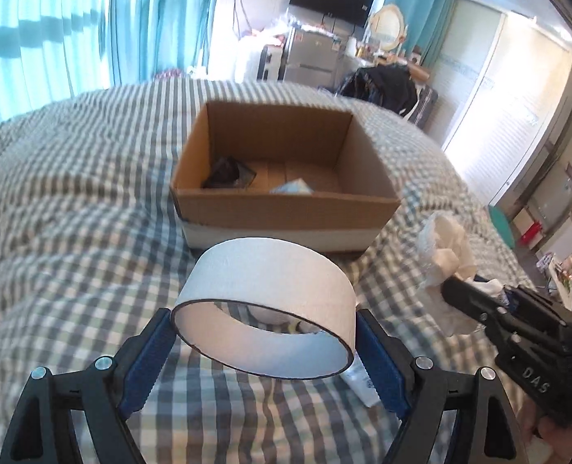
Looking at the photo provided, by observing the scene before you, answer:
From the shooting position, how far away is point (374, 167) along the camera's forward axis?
290mm

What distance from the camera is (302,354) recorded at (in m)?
0.124

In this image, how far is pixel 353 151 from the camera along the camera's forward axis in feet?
1.129

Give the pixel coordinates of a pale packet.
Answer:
[291,187]

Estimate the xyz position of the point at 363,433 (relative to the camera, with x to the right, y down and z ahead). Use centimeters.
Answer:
(6.5, 15.3, 14.2)

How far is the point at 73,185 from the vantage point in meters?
0.242

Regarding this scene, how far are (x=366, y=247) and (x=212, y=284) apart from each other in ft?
0.813

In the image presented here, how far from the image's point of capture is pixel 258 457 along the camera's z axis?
11.6 cm

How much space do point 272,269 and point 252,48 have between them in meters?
1.878

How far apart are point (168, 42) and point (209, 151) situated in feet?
6.942

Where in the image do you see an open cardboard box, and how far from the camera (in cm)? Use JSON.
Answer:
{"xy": [284, 209], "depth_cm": 22.4}

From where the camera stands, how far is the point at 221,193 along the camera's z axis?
20.3cm

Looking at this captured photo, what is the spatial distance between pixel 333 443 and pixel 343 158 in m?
0.363

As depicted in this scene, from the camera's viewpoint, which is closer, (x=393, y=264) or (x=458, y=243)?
(x=458, y=243)

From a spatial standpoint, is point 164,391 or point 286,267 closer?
point 286,267

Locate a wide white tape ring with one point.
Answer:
(268, 291)

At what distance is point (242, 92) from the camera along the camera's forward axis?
516 mm

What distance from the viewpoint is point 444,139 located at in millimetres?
2177

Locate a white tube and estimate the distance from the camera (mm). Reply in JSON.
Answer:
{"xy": [362, 383], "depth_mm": 172}

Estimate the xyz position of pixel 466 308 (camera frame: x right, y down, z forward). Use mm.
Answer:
(122, 48, 130)

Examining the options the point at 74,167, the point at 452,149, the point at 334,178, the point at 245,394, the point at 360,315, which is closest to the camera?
the point at 360,315
